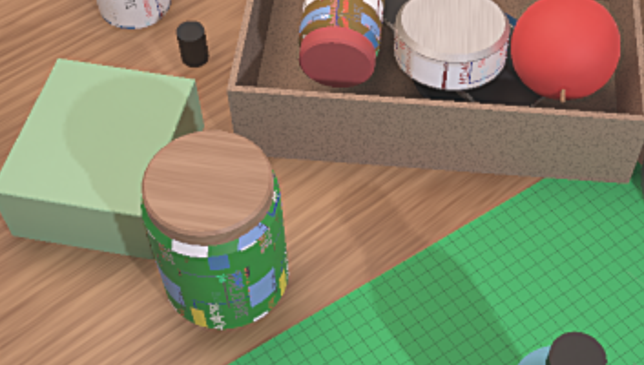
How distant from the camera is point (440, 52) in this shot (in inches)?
28.06

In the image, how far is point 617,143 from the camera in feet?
2.341

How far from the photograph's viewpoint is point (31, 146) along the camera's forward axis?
28.28 inches

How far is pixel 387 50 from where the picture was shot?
834 mm

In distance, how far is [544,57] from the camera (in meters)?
0.705

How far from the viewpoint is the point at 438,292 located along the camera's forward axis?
70.1cm

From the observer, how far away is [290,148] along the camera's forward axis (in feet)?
2.506

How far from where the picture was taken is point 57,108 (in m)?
0.738

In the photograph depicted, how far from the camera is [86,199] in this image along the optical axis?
0.690m
